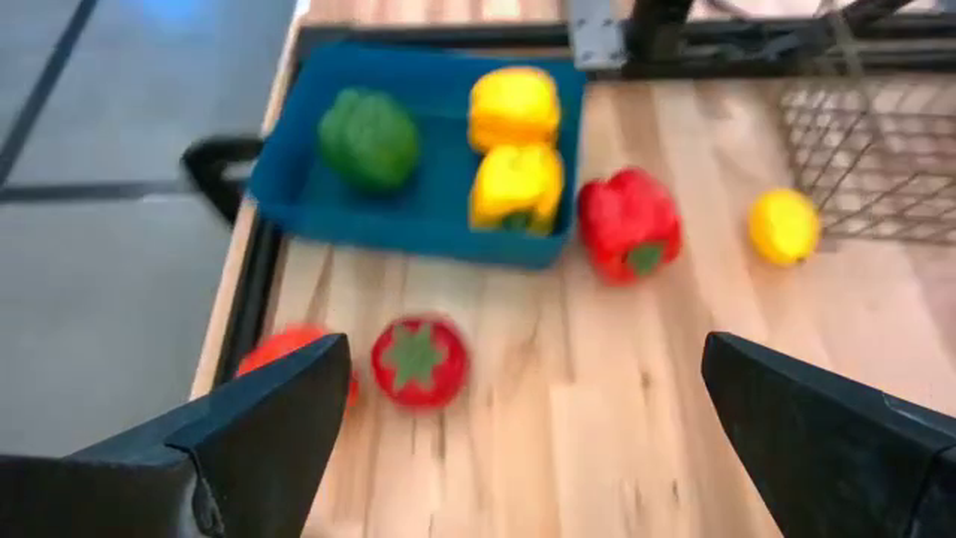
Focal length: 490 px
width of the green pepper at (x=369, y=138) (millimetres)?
The real-world width of the green pepper at (x=369, y=138) is close to 83 mm.
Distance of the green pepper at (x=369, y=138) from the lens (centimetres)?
Seen from the camera, the green pepper at (x=369, y=138) lies at a depth of 38.6 cm.
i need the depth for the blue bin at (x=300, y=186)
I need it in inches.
The blue bin at (x=300, y=186) has a depth from the camera of 17.3 in.
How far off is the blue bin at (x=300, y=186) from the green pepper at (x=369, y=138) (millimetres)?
From the green pepper at (x=369, y=138) to the blue bin at (x=300, y=186) it is 97 mm.
